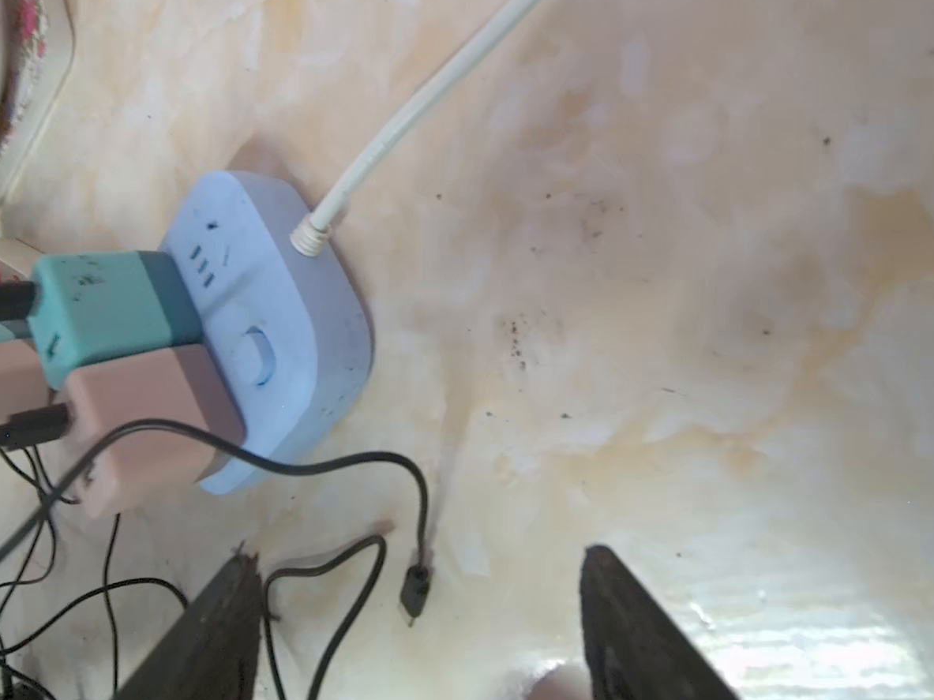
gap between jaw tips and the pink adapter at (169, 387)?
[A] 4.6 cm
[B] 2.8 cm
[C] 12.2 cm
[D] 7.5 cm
C
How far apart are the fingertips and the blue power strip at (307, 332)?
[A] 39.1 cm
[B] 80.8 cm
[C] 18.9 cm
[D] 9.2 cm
D
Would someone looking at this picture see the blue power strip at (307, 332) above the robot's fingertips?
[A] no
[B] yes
B
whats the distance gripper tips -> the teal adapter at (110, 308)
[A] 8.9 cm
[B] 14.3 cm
B
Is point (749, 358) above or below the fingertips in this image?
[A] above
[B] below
A
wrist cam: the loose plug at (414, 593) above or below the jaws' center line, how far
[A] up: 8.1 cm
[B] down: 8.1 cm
B
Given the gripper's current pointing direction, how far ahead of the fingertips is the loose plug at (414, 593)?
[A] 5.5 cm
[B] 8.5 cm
A
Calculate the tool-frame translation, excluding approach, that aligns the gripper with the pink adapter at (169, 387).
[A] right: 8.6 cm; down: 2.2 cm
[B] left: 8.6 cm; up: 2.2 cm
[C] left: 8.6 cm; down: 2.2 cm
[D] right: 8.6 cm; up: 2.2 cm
C
